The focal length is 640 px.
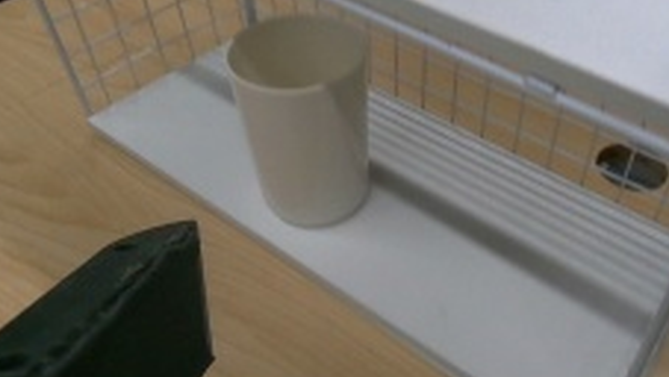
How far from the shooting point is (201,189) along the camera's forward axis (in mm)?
417

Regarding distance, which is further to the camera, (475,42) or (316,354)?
(316,354)

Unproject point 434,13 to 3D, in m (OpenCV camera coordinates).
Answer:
(0.031, -0.054, 0.196)

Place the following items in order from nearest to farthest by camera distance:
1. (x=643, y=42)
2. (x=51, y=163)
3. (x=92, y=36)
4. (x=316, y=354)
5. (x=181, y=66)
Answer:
(x=643, y=42)
(x=316, y=354)
(x=51, y=163)
(x=181, y=66)
(x=92, y=36)

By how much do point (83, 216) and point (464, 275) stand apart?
0.242 m

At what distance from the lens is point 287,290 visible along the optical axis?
37.4 centimetres

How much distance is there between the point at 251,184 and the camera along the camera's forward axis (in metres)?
0.417

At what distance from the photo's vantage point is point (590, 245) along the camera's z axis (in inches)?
13.97

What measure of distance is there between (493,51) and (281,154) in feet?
0.566

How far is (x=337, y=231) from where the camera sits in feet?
1.251

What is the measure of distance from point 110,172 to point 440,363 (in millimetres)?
261

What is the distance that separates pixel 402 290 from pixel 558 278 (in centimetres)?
8.7

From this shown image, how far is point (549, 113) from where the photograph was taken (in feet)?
1.509

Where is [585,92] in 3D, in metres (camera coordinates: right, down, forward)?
(0.070, -0.027, 0.172)

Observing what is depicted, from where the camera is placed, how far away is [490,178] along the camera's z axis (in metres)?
0.402

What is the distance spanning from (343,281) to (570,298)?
12.4cm

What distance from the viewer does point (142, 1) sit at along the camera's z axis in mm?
617

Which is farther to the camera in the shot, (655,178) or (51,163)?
(51,163)

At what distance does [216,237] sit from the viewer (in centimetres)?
40.6

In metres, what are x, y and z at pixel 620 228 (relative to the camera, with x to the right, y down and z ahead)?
(0.171, 0.024, 0.362)

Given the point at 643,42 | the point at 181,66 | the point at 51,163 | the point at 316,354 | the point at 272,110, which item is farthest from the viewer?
the point at 181,66

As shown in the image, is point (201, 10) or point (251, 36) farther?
point (201, 10)

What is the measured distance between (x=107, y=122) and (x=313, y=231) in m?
0.184
